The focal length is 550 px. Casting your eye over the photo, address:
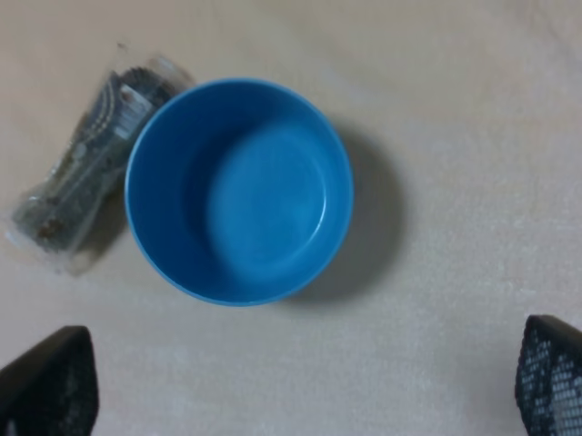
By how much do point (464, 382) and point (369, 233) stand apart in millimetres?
102

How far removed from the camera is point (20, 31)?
34.2cm

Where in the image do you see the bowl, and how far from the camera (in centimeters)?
[238, 192], 33.0 centimeters

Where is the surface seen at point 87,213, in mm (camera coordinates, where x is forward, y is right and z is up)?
(313, -115, 3)

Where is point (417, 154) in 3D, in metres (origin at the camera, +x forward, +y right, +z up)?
(0.327, 0.073, 0.038)

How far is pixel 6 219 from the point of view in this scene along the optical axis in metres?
0.339

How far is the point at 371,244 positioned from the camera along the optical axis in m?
0.328

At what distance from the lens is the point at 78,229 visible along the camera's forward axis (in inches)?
12.39

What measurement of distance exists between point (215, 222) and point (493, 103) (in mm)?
177

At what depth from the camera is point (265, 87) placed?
0.910ft

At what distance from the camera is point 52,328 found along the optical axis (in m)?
0.337

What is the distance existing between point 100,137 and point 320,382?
188 mm

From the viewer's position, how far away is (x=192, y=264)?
0.310m

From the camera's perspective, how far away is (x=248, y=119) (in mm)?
321

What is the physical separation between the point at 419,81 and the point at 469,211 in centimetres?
8.2
